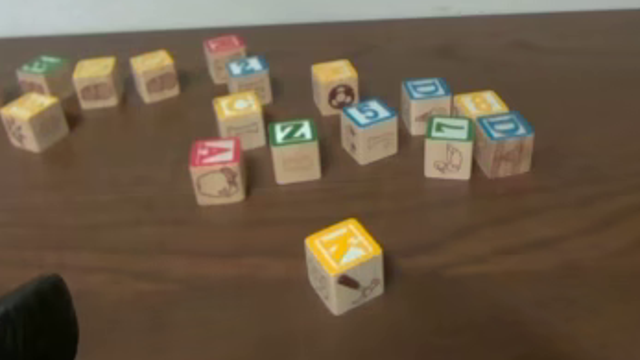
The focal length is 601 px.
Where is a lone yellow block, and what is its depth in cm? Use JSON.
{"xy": [345, 261], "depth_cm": 29.1}
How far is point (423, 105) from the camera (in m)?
0.425
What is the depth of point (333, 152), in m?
0.423
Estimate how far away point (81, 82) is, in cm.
46.9
